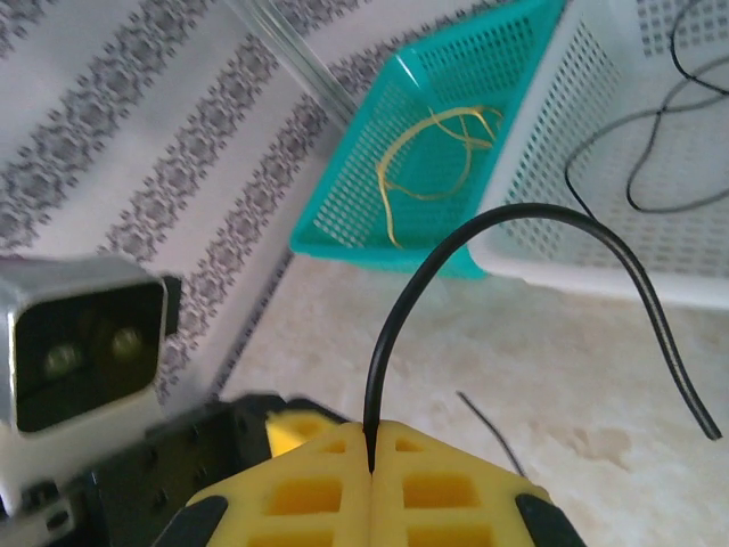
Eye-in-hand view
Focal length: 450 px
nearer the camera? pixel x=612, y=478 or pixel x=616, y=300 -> Going with pixel x=612, y=478.
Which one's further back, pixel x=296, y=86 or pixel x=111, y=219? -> It would be pixel x=296, y=86.
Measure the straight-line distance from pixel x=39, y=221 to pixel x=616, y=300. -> Best guess: 66.3 centimetres.
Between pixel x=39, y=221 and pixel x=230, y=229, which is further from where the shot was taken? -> Pixel x=230, y=229 is the more distant one.
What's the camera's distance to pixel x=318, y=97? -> Maybe 83.0 centimetres.
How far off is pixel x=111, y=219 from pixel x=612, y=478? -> 65.3 centimetres or so.
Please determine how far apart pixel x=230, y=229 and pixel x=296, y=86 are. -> Around 29.1 centimetres, point to point.
